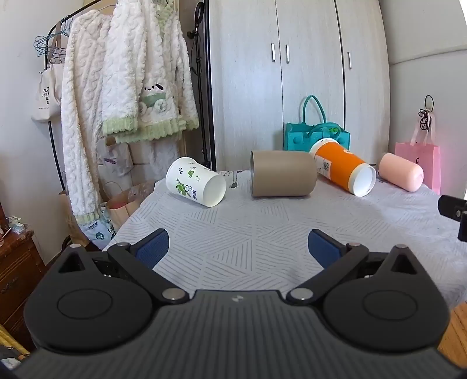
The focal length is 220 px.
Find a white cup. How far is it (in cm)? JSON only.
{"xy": [188, 179], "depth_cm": 32.6}
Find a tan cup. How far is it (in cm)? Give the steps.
Pixel: (278, 173)
Edges: (283, 150), (283, 196)
Size in pixels = 196 − 150 = 46 px
Real size ≈ 7.3 cm
Depth = focal length × real size ÷ size in pixels = 220 × 7.3 ÷ 46 = 34.9 cm
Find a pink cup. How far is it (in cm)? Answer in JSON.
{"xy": [402, 173], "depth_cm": 35.0}
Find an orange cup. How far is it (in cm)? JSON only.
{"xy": [341, 166], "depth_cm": 36.0}
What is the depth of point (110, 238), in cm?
98.2
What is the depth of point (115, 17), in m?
0.477
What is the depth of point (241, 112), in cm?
101.2
